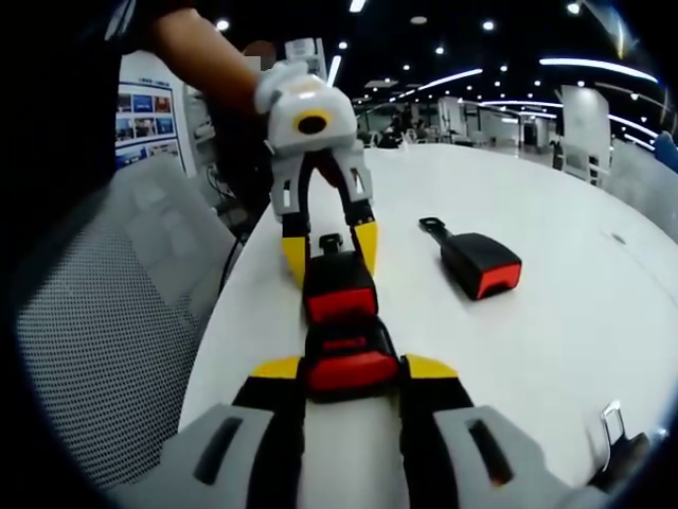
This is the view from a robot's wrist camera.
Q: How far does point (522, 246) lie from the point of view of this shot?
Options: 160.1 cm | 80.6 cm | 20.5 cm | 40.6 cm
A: 20.5 cm
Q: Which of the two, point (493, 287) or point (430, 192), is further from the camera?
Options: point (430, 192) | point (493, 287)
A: point (430, 192)
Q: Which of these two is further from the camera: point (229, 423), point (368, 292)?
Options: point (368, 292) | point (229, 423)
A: point (368, 292)
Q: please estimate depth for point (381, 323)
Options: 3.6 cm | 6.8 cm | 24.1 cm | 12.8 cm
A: 12.8 cm
